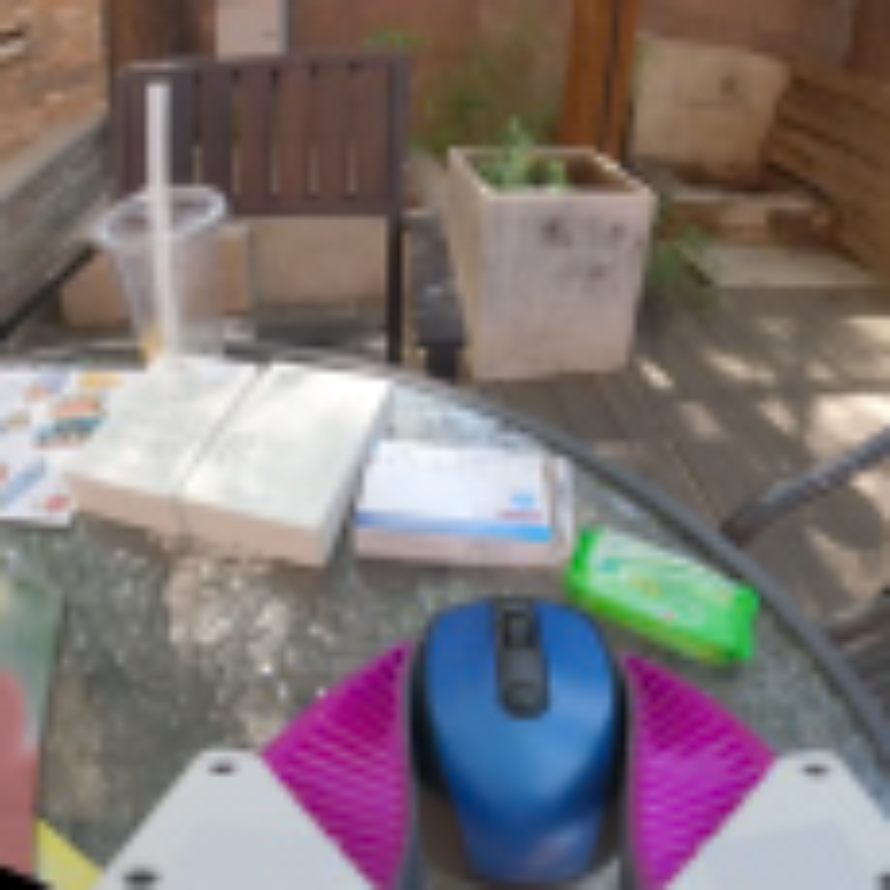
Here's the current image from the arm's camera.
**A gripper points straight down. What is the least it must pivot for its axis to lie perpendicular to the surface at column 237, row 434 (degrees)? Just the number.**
1

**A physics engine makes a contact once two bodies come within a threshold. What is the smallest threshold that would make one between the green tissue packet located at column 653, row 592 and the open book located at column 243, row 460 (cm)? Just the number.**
10.7

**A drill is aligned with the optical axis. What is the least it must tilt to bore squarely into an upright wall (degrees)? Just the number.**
41

